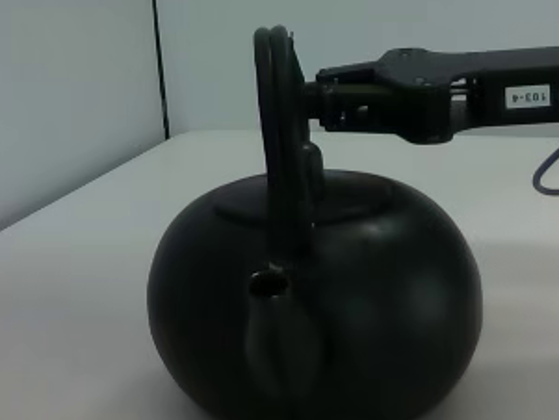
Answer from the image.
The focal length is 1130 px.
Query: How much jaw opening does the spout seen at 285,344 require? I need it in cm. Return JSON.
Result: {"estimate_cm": 2.6}
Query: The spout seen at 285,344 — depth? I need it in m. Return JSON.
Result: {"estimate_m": 0.386}
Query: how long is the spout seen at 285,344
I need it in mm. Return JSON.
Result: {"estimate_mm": 44}
